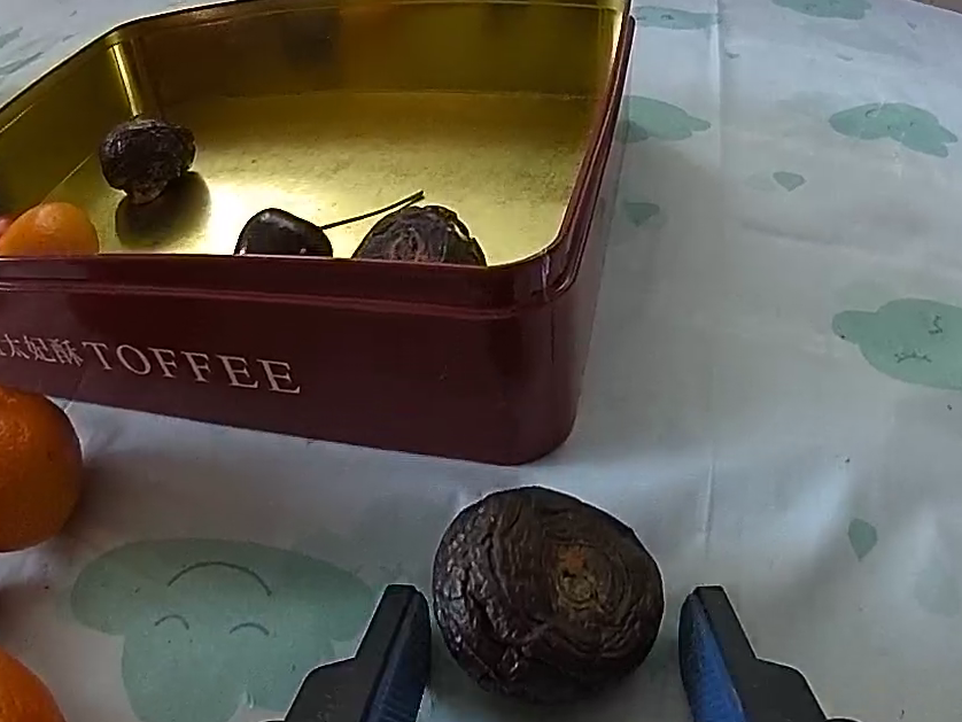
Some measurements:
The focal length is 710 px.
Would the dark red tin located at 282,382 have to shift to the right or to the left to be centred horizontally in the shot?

Right

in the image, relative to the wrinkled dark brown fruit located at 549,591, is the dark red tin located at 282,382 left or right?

Left

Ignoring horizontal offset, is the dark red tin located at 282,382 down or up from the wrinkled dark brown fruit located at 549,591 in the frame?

Up

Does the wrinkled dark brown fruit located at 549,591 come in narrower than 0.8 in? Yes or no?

No

